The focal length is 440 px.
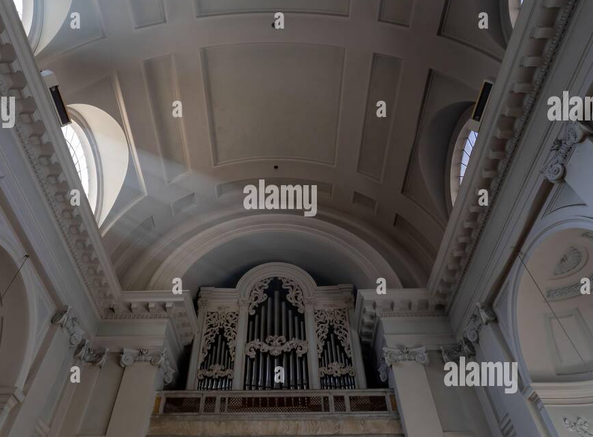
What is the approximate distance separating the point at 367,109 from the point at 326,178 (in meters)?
2.31

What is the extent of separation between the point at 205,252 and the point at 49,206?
14.6 ft

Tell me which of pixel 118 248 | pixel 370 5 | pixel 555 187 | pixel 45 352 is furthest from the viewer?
pixel 118 248

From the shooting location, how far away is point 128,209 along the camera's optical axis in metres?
9.70

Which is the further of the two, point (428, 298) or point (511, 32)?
point (428, 298)

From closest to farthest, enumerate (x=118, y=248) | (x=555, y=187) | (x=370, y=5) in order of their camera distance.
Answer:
(x=555, y=187)
(x=370, y=5)
(x=118, y=248)

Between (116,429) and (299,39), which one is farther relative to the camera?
(299,39)

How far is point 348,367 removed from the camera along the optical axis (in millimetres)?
9139

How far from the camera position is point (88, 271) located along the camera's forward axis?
7.99m

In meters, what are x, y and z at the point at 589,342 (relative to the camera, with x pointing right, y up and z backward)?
(4.31, -1.84, -6.66)

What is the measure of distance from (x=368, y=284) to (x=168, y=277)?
452 cm

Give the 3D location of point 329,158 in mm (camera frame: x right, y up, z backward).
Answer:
(802, 1455, -11003)

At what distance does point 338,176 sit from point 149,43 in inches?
207

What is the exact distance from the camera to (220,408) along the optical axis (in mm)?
7989

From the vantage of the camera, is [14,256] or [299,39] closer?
[14,256]

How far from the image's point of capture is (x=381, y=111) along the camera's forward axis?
9.44 meters

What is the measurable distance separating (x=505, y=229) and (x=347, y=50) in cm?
462

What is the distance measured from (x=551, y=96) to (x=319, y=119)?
552 centimetres

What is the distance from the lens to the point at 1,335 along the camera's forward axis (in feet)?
21.3

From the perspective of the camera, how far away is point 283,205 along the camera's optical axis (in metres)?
11.9

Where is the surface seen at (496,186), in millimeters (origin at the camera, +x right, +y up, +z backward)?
(2951, 461, -6689)

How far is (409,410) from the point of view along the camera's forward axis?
756 centimetres

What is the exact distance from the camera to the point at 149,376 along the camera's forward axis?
26.2 ft
